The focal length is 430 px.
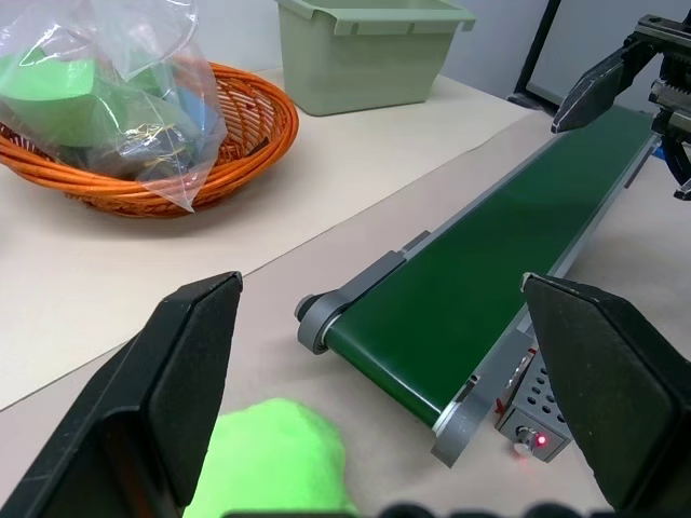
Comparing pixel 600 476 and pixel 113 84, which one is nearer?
pixel 600 476

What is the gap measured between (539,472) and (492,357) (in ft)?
0.290

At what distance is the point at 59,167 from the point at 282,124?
0.203 meters

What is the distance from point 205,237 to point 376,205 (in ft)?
0.586

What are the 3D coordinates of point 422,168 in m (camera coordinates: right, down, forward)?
(0.096, -0.114, 0.532)

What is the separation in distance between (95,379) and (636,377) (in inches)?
3.25

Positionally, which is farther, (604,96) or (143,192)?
(143,192)

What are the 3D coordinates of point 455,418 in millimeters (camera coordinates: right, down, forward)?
(52, 75, 201)

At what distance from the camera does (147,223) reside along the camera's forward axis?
37.8 centimetres

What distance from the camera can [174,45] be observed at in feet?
1.105

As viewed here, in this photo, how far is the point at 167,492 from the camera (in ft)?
0.218

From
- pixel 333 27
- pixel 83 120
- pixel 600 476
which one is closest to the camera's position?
pixel 600 476

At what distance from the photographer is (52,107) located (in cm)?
30.8

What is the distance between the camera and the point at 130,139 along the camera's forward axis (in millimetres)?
313

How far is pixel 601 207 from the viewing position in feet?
1.211

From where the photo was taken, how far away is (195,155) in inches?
13.61

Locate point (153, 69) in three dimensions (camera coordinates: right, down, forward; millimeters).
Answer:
(-149, -149, 330)

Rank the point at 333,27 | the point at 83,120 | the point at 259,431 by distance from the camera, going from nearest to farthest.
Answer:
the point at 259,431, the point at 83,120, the point at 333,27

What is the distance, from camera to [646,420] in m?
0.063

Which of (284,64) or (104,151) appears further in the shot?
(284,64)

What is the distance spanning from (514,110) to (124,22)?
0.635 meters

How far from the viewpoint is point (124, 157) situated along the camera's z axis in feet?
1.021
